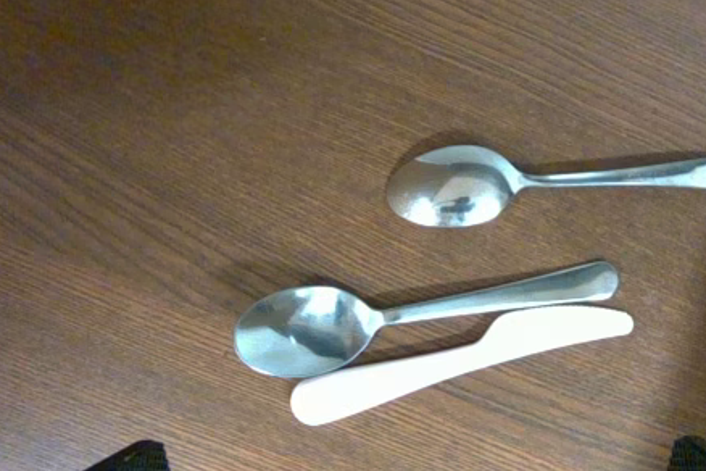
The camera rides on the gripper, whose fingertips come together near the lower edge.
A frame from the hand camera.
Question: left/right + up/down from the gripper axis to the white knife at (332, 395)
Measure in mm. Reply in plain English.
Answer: The gripper should go 43 mm left and 87 mm down.

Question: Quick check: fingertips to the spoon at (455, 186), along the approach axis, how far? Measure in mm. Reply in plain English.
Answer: 189 mm ahead.

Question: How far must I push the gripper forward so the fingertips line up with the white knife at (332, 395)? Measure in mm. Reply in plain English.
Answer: About 131 mm along the axis.

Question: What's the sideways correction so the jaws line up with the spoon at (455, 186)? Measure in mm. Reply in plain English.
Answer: 16 mm right, more or less.

